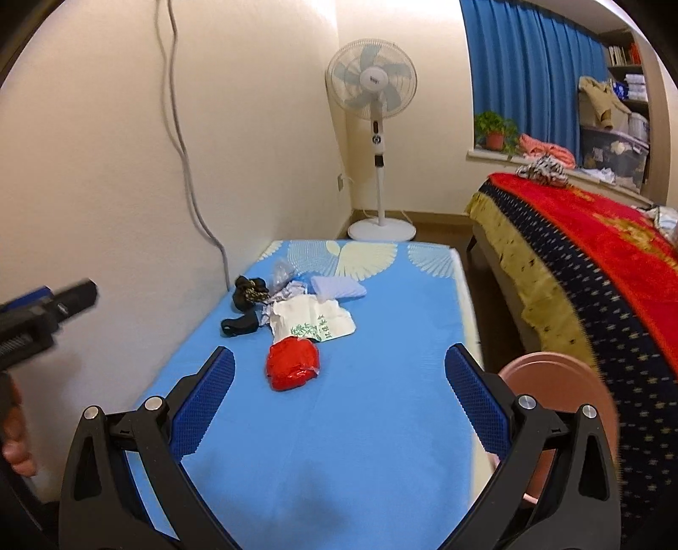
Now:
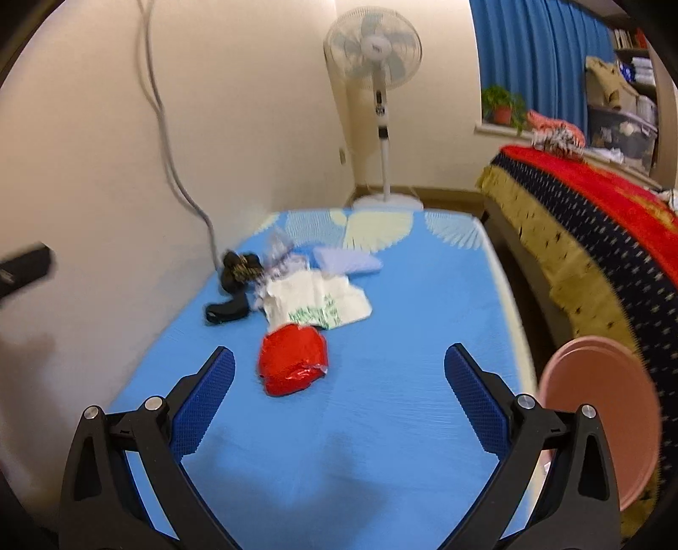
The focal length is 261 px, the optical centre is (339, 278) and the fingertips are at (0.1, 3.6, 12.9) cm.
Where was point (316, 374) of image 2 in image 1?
[310, 374]
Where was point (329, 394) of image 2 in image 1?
[319, 392]
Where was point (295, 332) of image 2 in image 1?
[295, 343]
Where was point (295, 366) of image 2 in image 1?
[295, 367]
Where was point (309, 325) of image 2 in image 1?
[306, 338]
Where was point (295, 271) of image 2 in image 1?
[296, 295]
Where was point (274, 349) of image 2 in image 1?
[278, 355]
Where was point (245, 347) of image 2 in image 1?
[254, 355]
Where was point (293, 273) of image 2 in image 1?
[293, 296]
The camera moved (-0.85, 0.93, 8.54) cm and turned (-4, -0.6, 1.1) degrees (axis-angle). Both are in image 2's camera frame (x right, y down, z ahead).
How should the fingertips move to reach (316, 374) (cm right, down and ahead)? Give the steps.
Match in image 1: (310, 374)
Lens distortion: too large to triangulate
Depth by eye ≈ 24.3 cm
Right of the camera ≈ -2.2 cm
Down from the camera ≈ 9.4 cm
From the fingertips = (right, down, depth) - fingertips = (-2.2, 9.4, 24.3) - (0.1, 3.6, 12.9) = (-2.3, 5.8, 11.4) cm
Is that point where the fingertips would close? no
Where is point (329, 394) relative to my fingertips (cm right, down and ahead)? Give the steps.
Match in image 1: (319, 392)
Lens distortion: too large to triangulate
Depth by eye ≈ 23.3 cm
Right of the camera ≈ -1.0 cm
Down from the camera ≈ 11.3 cm
From the fingertips = (right, down, depth) - fingertips = (-1.0, 11.3, 23.3) - (0.1, 3.6, 12.9) = (-1.1, 7.7, 10.4) cm
Is that point where the fingertips would close? no
